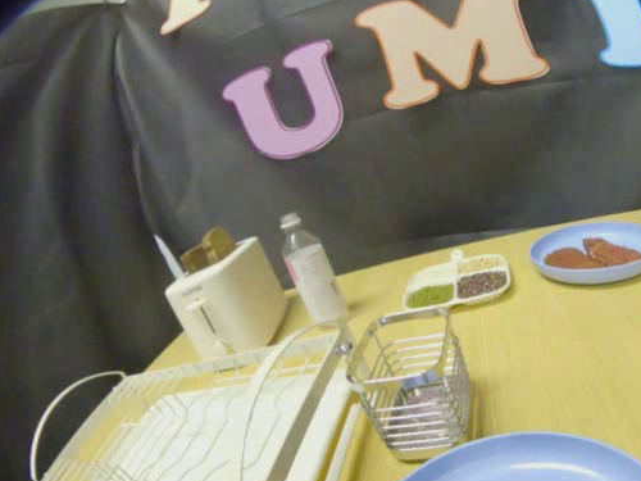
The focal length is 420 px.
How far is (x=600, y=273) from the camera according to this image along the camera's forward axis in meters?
0.438

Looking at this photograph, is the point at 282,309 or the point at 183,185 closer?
the point at 282,309

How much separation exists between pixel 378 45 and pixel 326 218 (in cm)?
49.8

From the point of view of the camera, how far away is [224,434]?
0.448 m

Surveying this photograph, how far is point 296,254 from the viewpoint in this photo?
64.0cm

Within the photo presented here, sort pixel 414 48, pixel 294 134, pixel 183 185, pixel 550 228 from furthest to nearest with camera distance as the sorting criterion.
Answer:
pixel 183 185, pixel 294 134, pixel 414 48, pixel 550 228

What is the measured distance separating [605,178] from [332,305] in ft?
2.092

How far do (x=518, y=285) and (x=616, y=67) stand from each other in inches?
24.82

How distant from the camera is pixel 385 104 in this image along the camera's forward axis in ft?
3.026

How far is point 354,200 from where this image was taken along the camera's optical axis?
1013 mm

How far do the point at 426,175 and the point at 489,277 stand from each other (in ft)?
1.392

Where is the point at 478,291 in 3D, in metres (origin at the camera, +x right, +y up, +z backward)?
(0.217, -0.079, -0.546)

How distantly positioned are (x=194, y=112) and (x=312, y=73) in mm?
353

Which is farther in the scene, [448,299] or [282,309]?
[282,309]

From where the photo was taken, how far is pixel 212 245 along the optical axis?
73.2 centimetres

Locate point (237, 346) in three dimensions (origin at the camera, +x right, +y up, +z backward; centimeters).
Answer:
(-14.2, -18.4, -66.4)

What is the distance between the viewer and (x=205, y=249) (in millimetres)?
734

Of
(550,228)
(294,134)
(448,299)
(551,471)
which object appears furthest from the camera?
(294,134)

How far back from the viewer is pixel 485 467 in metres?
0.246

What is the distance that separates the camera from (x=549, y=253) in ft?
1.911

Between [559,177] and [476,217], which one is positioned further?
[476,217]

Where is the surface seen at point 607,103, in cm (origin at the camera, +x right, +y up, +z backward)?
(54.6, 38.1, -70.9)

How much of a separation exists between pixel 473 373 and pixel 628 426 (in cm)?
18.2
